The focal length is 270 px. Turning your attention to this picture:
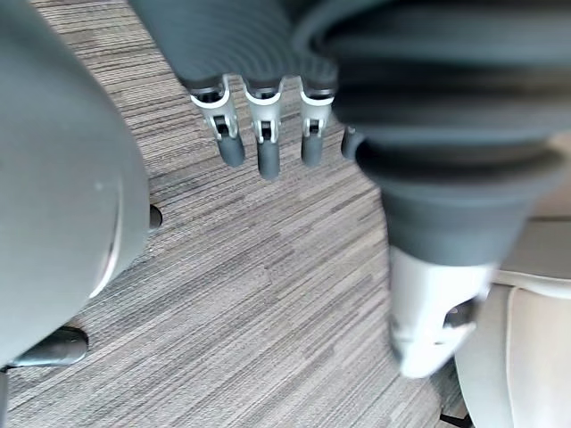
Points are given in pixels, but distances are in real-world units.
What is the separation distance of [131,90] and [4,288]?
506mm

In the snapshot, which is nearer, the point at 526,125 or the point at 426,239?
the point at 526,125

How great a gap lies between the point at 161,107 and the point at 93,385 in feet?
1.77

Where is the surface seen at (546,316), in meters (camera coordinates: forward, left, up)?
(0.647, -0.604, -0.225)

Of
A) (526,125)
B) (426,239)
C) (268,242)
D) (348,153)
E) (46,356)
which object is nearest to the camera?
(526,125)

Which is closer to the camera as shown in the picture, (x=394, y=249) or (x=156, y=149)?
(x=394, y=249)

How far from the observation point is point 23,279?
127 mm

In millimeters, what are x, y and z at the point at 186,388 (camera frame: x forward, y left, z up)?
(582, 229, -357)

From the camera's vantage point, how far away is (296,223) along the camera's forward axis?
71.4 cm

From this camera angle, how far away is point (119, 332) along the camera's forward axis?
1.695 ft

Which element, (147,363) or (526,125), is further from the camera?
(147,363)

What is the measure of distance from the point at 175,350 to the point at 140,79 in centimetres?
54.3

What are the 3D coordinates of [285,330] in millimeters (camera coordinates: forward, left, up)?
(706, 20, -283)

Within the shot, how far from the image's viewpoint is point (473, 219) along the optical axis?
0.229ft

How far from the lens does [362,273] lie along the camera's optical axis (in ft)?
2.79

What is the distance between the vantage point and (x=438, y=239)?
7.8 centimetres

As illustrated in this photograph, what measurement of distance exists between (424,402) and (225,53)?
1.33 m

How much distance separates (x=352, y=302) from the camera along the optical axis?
830 millimetres

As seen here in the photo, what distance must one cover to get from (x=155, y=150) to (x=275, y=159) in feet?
1.52

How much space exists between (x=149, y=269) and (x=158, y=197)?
0.14 m

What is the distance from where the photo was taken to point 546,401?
0.65 m

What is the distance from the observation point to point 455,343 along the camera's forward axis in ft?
0.36

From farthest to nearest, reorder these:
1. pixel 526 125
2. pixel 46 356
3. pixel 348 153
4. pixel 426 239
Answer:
pixel 46 356
pixel 348 153
pixel 426 239
pixel 526 125
